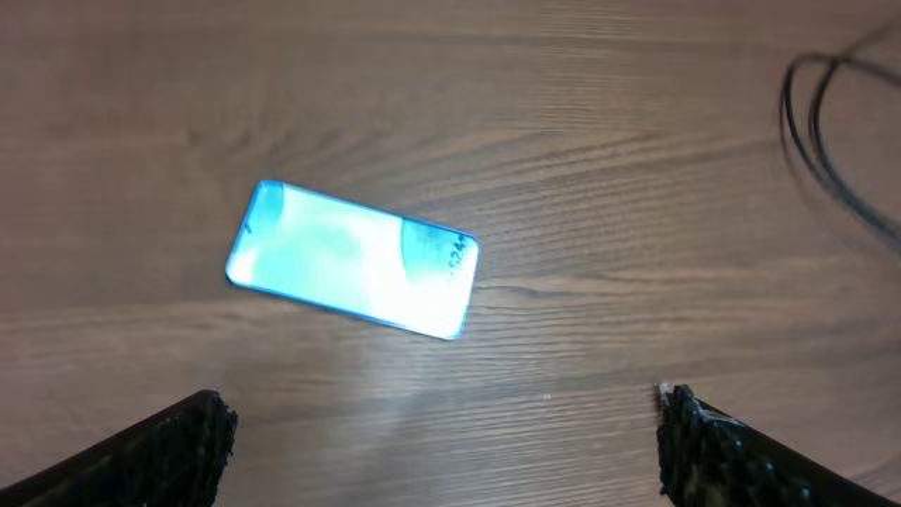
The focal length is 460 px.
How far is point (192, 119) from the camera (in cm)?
31.9
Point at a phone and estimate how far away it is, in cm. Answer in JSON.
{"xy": [332, 254], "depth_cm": 30.4}
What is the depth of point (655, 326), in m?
0.346
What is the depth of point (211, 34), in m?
0.338
